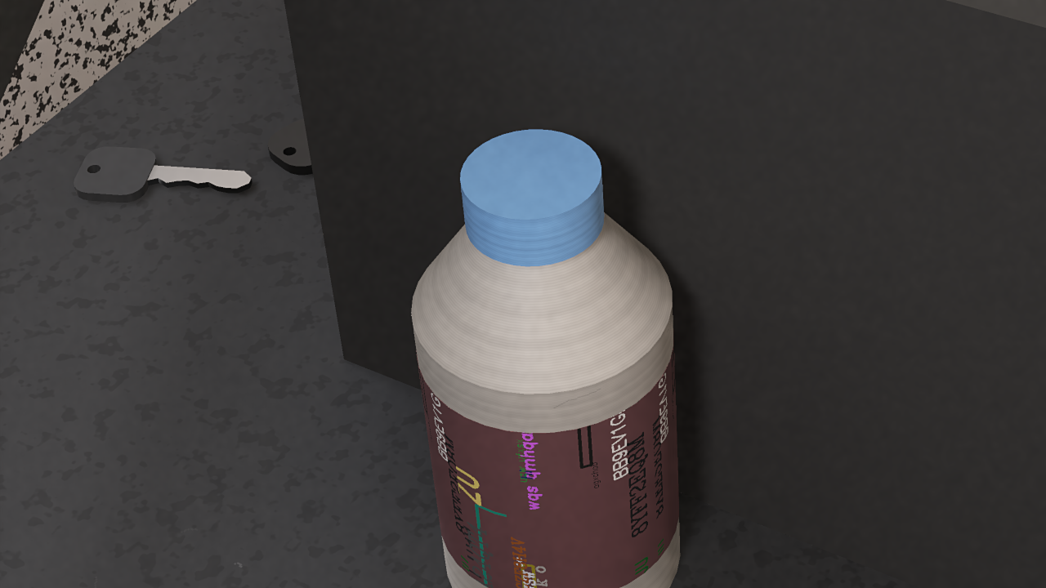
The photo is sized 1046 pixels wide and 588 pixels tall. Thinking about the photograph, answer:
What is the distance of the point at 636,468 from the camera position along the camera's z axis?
0.512 metres

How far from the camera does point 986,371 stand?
49.0 cm

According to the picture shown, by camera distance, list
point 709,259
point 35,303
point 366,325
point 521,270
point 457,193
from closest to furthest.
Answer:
point 521,270, point 709,259, point 457,193, point 366,325, point 35,303

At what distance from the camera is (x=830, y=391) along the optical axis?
52.1cm

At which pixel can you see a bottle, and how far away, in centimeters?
(548, 380), 48.5 centimeters

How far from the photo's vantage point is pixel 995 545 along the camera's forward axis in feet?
1.715

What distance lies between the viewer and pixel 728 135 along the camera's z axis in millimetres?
488

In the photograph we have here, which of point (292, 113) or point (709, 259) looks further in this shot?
point (292, 113)

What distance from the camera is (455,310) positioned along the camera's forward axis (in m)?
0.491

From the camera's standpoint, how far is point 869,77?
45.6 cm

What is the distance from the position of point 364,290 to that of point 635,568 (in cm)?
11.2

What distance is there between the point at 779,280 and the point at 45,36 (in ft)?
2.607

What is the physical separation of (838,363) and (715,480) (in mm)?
64

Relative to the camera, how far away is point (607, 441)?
1.640ft

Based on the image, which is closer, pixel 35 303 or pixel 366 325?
pixel 366 325

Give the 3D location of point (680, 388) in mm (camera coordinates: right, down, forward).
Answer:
(38, 23, 549)

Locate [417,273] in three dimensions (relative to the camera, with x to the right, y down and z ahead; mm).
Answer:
(-27, -5, 577)

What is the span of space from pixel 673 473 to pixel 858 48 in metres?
0.124
